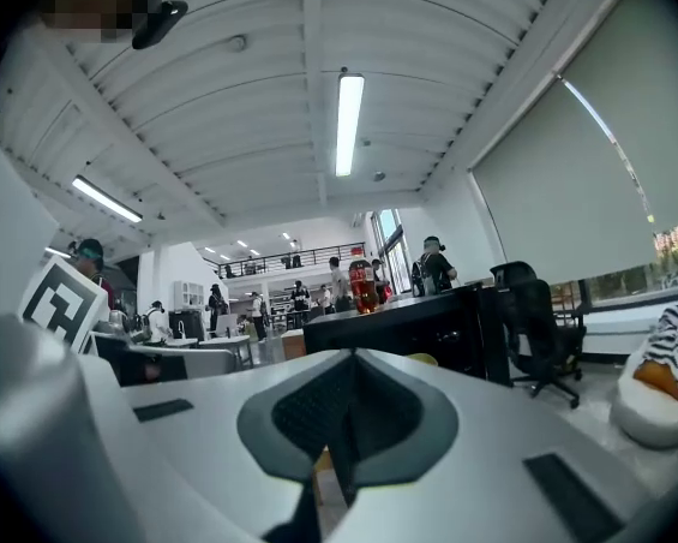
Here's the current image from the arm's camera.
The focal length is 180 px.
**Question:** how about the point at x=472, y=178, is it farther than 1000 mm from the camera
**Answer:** yes

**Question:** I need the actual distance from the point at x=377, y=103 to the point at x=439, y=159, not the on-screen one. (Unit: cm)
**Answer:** That's roughly 147.8 cm.

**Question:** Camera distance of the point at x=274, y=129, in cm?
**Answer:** That's 152.0 cm.

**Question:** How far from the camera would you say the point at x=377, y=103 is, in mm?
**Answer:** About 1369 mm from the camera.

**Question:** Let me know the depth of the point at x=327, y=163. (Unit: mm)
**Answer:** Close to 2142 mm.

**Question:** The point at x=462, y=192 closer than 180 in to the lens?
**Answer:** yes

